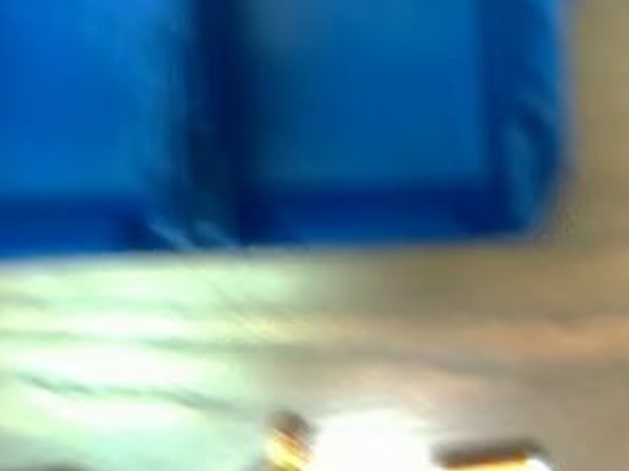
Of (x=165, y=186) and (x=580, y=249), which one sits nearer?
(x=165, y=186)

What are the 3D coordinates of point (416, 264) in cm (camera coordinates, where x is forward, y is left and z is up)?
(25.1, -3.7, -1.1)

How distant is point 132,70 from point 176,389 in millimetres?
110

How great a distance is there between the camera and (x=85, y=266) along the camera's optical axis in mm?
254

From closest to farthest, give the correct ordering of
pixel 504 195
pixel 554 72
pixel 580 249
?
1. pixel 554 72
2. pixel 504 195
3. pixel 580 249

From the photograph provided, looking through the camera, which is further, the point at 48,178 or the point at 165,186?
the point at 48,178

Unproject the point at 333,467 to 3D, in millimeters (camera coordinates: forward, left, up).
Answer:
(246, -7, -82)

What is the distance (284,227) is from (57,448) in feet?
0.357

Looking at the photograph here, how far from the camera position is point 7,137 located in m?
0.254

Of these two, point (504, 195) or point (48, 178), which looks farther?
point (48, 178)

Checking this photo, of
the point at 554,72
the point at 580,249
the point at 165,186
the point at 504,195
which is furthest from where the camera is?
the point at 580,249

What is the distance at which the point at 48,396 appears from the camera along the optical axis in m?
0.251

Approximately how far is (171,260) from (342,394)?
75 mm

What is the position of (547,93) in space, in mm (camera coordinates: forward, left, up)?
(173, -59, 36)

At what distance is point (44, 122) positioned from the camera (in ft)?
0.836

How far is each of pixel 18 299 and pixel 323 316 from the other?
0.335 ft

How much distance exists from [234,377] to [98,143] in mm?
91

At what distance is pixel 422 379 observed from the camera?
0.813 feet

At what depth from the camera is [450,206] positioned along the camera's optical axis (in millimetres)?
233

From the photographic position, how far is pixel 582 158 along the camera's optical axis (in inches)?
9.94

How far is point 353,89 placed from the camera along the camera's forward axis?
0.826 ft

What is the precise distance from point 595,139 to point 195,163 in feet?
0.473

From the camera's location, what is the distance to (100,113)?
0.255 metres
